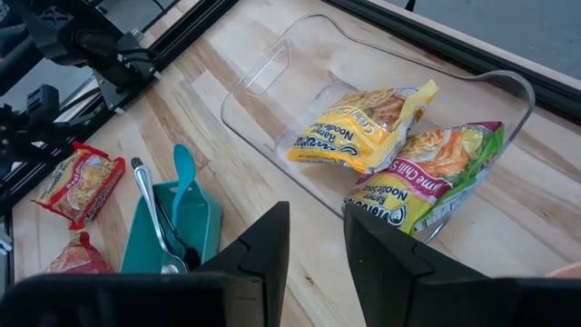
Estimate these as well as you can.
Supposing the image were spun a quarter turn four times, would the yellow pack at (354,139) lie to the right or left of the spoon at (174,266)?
Right
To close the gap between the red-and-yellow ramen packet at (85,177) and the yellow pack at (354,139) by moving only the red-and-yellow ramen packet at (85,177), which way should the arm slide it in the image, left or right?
Right
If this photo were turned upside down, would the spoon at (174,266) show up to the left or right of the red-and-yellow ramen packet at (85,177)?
Left
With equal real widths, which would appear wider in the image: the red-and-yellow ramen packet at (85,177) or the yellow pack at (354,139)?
The yellow pack
